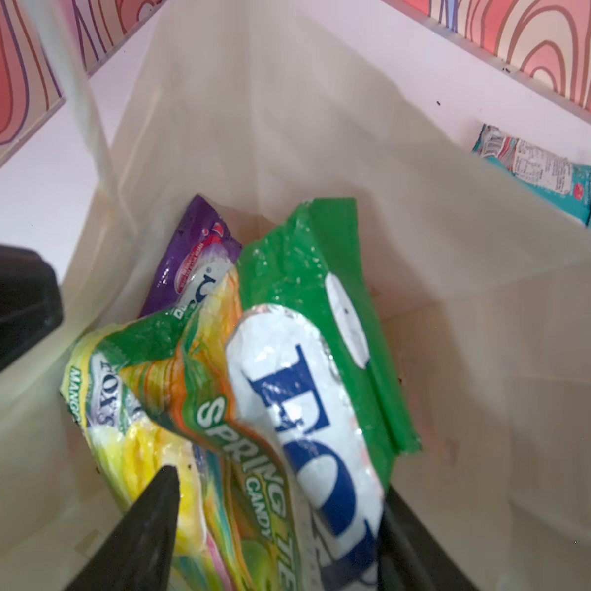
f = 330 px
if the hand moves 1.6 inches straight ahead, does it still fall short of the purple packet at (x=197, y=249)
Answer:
yes
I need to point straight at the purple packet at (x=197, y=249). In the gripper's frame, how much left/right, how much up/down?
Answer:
Go 3.3 centimeters left and 3.5 centimeters up.
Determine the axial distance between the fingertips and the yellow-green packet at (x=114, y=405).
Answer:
3.0 centimeters forward.
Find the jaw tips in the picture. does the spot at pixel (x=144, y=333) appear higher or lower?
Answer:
In the picture, the spot at pixel (x=144, y=333) appears higher than the jaw tips.
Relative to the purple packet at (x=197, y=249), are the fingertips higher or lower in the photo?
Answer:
In the photo, the fingertips appear lower than the purple packet at (x=197, y=249).
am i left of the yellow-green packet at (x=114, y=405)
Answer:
no
